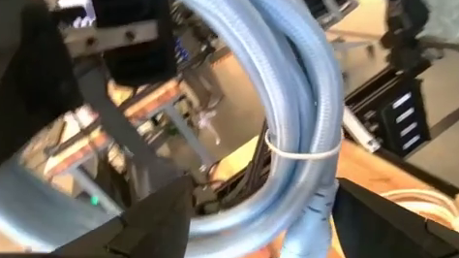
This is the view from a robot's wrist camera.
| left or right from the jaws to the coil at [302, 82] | right |
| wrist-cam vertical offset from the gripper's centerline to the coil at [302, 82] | 4.0 centimeters up |
